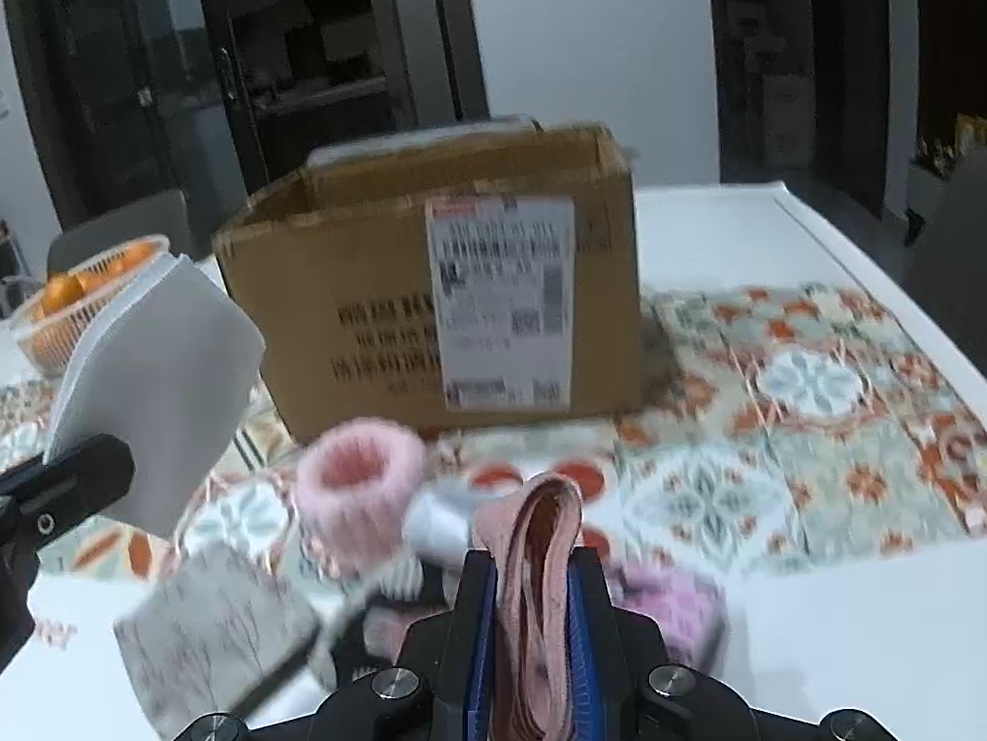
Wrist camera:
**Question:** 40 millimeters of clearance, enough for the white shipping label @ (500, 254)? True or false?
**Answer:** False.

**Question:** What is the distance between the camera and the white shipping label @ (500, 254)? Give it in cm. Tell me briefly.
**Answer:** The range from the camera to the white shipping label @ (500, 254) is 29.3 centimeters.

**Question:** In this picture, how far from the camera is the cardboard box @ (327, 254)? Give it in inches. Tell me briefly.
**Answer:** From where the picture was taken, the cardboard box @ (327, 254) is about 11.5 inches away.

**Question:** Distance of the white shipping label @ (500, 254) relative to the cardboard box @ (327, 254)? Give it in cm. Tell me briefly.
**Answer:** The straight-line distance between the cardboard box @ (327, 254) and the white shipping label @ (500, 254) is 9.1 centimeters.

